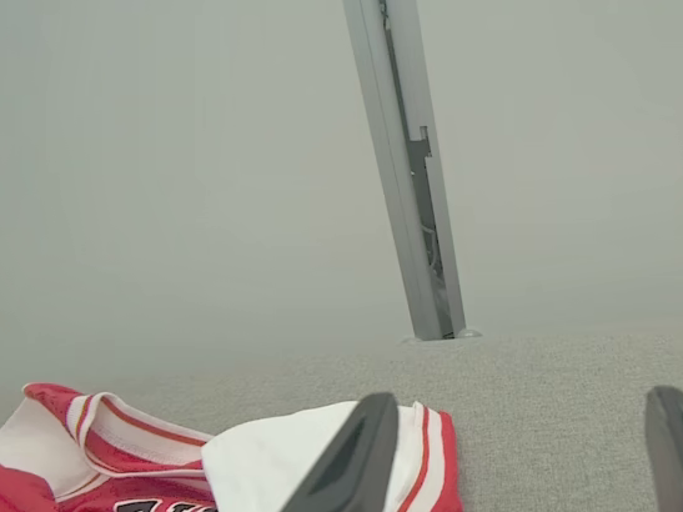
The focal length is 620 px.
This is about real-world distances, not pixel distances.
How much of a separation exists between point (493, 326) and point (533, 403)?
0.429 metres

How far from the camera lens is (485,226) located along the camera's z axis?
75.5 cm

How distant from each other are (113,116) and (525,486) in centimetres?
67.9

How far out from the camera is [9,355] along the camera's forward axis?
969 mm

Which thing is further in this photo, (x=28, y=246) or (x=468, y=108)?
(x=28, y=246)

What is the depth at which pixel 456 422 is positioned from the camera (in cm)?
36.5

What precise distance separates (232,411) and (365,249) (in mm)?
383

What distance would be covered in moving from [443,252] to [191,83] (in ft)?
1.094

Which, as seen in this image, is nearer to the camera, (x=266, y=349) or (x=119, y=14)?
(x=119, y=14)

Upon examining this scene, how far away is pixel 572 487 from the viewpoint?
0.281 meters

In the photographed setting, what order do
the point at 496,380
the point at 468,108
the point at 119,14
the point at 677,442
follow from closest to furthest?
1. the point at 677,442
2. the point at 496,380
3. the point at 468,108
4. the point at 119,14

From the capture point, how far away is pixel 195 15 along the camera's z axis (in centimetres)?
75.8

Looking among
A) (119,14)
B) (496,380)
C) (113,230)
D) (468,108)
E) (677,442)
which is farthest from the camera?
(113,230)

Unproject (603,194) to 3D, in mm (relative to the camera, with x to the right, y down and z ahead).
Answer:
(304, -78, 701)

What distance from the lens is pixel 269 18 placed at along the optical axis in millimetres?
739

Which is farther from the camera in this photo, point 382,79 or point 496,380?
point 382,79

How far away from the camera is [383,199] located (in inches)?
30.46

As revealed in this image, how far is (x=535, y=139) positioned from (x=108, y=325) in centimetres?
60.6

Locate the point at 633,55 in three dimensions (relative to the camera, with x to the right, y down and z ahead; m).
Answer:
(0.309, -0.220, 0.646)

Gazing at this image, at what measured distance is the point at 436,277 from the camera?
0.806 m

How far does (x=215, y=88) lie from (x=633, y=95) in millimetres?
463

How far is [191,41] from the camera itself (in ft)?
2.519

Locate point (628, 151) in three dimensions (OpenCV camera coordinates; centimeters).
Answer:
(32.2, -12.5, 67.7)
